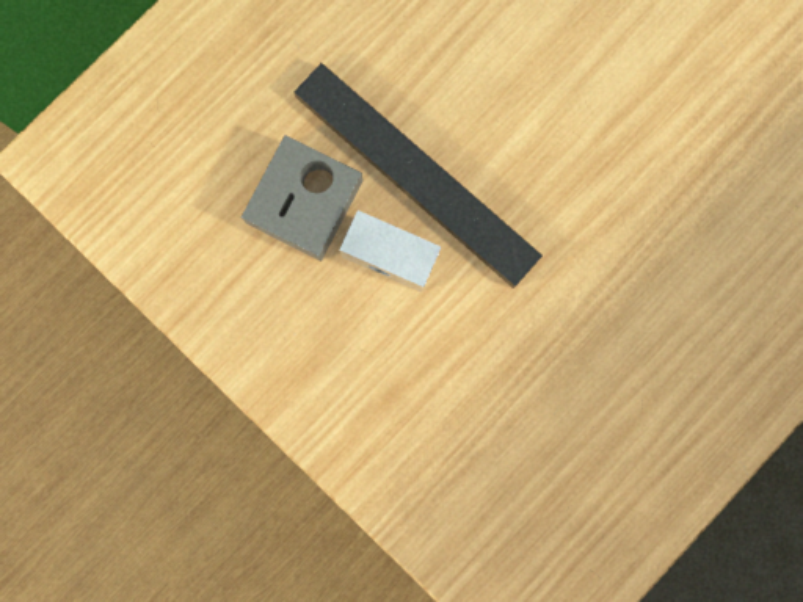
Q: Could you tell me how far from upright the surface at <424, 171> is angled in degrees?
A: 90 degrees.
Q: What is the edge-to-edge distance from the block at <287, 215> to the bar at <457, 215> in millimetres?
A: 13 mm.
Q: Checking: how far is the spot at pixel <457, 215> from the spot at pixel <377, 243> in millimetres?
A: 65 mm.
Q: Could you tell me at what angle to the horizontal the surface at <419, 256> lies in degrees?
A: 0 degrees.
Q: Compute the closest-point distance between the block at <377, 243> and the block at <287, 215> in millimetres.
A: 10 mm.
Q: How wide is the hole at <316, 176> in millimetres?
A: 23 mm.
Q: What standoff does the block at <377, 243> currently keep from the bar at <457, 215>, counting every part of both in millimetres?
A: 17 mm.
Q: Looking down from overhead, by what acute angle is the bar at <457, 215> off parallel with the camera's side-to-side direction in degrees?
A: 42 degrees.
